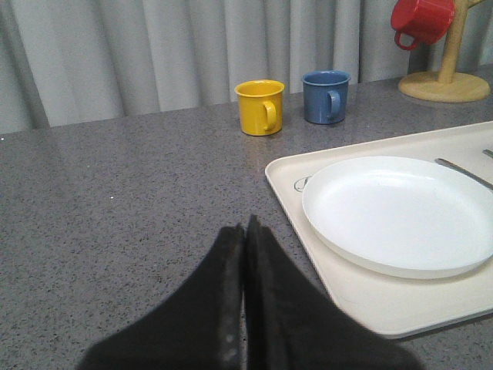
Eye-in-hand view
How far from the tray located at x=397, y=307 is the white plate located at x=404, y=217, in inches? 4.6in
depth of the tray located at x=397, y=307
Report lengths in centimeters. 29.5cm
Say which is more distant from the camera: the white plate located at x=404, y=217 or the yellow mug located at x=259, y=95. the yellow mug
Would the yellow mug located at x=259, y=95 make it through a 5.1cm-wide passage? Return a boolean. false
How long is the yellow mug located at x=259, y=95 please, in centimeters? 9.4cm
